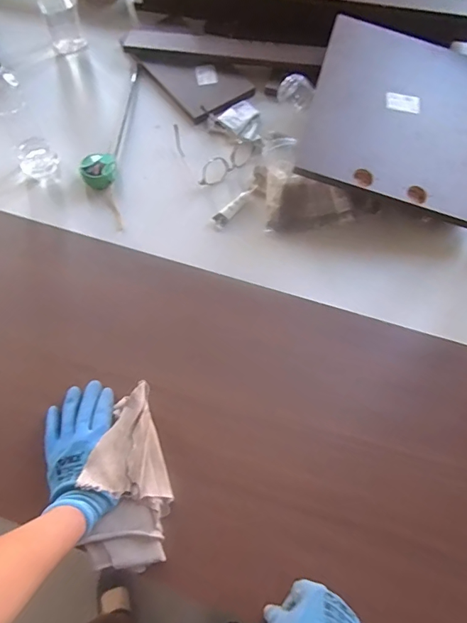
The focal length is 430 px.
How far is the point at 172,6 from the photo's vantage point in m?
1.078

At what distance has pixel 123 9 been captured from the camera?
42.82 inches

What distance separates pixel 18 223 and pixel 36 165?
0.490 ft

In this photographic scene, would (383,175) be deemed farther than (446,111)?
No

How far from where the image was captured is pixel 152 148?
0.871m

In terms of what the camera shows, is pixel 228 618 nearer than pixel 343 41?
No

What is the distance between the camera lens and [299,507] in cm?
69.4

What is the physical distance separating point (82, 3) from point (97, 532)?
3.984 feet

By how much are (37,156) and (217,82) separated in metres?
0.409

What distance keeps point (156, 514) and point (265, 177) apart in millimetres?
594

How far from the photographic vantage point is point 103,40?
3.276 feet

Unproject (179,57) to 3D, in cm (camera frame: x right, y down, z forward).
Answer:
(-12.0, -56.7, 96.8)

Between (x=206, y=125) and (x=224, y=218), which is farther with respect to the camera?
(x=206, y=125)

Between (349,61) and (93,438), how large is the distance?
80.2 centimetres

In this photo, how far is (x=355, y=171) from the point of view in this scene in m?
0.734

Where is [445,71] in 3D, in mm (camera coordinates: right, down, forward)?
(427, -484, 872)

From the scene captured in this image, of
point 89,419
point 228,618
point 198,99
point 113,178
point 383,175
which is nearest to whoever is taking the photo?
point 89,419

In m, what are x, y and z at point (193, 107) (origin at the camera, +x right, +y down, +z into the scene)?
(-0.084, -0.427, 0.905)

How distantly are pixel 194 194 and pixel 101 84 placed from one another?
373 millimetres

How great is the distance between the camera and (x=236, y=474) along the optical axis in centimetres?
71.5

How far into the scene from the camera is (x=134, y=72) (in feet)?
3.174

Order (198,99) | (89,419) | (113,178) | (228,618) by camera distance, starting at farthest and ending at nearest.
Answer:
(228,618)
(198,99)
(113,178)
(89,419)

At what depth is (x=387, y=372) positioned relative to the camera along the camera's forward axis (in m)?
0.688
